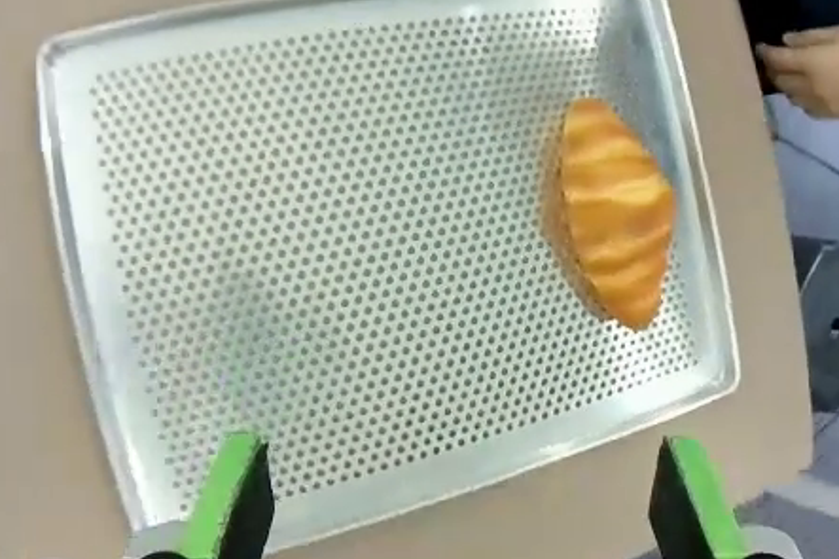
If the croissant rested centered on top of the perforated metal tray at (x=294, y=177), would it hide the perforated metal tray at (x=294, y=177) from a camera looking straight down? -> no
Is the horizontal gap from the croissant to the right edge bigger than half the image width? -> no
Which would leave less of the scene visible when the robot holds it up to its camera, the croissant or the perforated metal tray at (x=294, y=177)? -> the perforated metal tray
